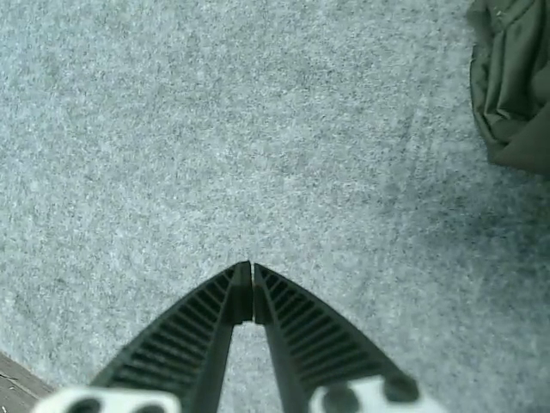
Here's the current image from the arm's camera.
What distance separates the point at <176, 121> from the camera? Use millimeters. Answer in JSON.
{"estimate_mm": 265}
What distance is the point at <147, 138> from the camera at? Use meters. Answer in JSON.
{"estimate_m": 0.273}
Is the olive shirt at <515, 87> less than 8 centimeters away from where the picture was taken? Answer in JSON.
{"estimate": false}
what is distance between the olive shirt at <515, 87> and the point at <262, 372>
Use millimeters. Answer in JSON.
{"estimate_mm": 202}
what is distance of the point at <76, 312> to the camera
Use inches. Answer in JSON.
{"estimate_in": 11.3}
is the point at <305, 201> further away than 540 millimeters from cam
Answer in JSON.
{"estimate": false}
